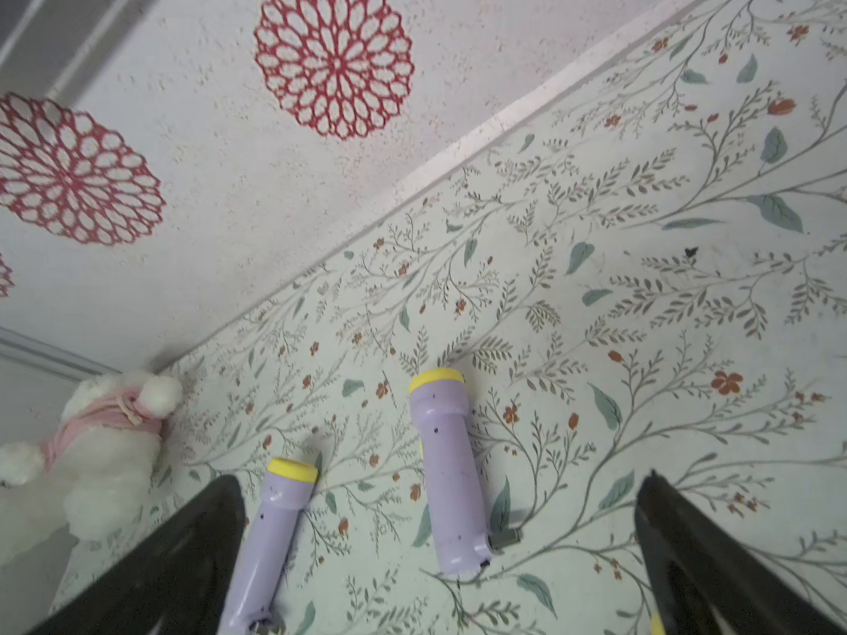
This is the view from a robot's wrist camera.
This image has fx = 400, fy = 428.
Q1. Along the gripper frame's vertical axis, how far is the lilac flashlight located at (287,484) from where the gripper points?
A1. 226 millimeters down.

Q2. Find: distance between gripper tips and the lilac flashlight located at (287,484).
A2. 319 millimeters.

